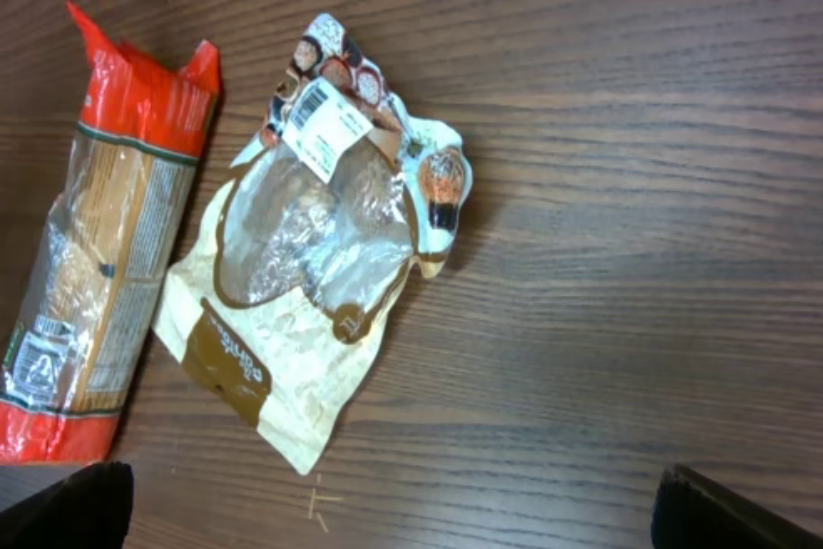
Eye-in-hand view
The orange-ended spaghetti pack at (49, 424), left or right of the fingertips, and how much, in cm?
left: 21.9 centimeters
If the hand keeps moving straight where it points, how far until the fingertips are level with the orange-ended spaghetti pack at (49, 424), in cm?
20.7 centimeters
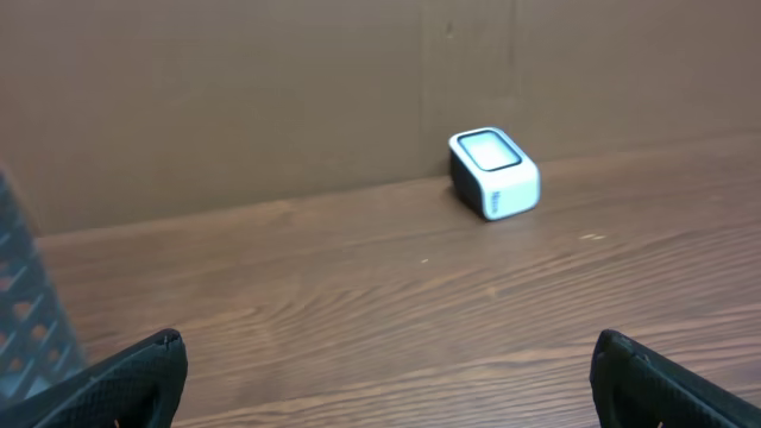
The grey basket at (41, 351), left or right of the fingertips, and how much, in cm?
left: 20.7 centimeters
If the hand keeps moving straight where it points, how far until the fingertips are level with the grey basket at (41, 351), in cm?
10.1 centimeters
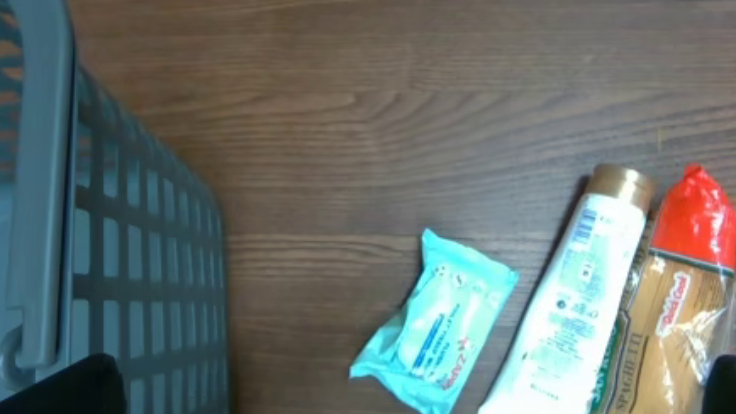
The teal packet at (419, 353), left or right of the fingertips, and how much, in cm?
right: 1.1 centimeters
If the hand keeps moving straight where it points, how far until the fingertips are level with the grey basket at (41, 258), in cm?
7.2 centimeters
